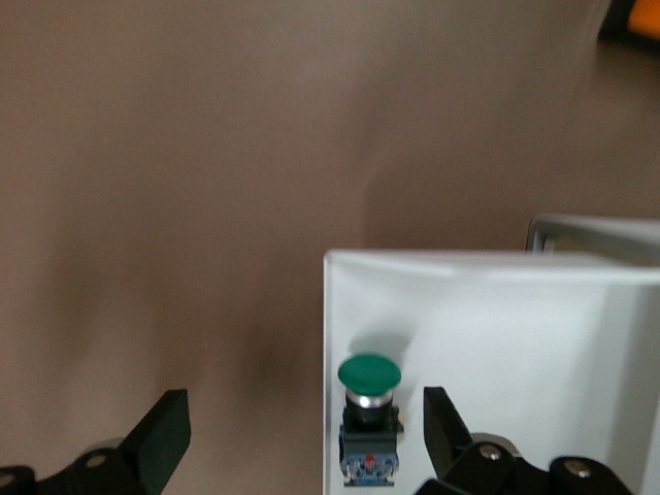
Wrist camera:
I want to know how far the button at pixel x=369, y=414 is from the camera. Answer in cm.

22.3

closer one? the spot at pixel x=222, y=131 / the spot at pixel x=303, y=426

spot at pixel x=222, y=131

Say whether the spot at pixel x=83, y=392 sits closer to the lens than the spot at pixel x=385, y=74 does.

No.

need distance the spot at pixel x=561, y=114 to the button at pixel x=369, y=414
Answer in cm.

26.0

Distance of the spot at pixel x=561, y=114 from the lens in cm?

30.1

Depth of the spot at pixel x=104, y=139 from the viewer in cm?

30.9

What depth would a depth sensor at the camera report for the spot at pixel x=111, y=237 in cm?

32.6

